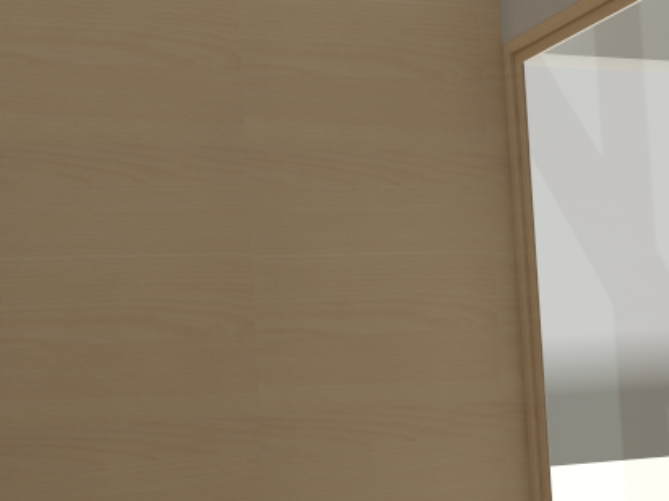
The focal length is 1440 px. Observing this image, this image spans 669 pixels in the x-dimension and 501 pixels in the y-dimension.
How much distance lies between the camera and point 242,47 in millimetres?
5500

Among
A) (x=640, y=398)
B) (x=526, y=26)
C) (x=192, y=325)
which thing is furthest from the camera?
(x=526, y=26)

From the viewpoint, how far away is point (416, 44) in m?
5.75

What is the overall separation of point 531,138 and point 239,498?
71.3 inches

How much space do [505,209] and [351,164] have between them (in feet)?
2.21

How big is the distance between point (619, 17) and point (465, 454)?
1784 mm

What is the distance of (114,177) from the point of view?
5277 mm

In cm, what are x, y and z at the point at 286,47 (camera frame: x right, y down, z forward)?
(-18, -77, 556)

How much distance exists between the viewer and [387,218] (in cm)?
561

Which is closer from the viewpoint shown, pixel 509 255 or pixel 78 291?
pixel 78 291

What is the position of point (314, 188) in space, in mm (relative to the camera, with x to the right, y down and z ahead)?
(-73, -233, 5522)

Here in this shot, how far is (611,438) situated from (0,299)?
2199 millimetres

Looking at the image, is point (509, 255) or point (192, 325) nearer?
point (192, 325)

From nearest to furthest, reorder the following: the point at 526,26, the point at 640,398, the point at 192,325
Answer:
the point at 640,398, the point at 192,325, the point at 526,26

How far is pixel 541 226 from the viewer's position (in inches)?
222

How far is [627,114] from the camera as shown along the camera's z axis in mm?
5014

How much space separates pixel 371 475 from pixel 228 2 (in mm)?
1860

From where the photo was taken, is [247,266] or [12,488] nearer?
[12,488]

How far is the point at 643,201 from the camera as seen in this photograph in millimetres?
4913

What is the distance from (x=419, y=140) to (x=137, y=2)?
1186 mm

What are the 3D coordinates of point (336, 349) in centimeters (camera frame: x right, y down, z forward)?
(1, 38, 547)

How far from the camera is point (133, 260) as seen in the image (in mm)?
5261

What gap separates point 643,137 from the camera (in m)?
4.91
